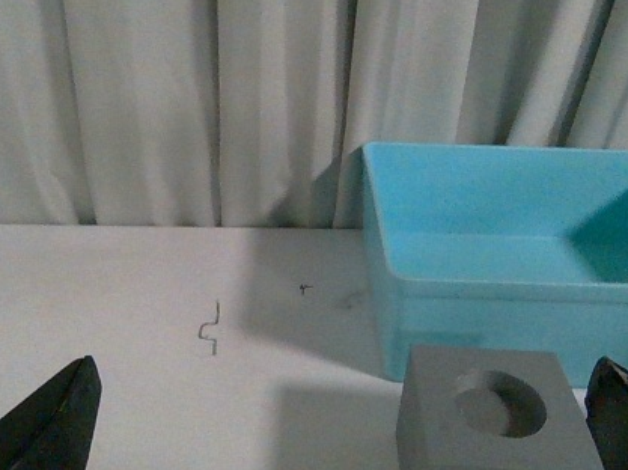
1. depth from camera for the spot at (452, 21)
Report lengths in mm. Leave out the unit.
539
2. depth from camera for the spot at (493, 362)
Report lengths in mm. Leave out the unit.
362
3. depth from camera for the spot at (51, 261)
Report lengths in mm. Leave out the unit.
576
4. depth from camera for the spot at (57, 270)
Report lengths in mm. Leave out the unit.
565
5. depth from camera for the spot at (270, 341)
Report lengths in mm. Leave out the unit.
499
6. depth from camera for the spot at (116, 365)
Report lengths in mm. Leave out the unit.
465
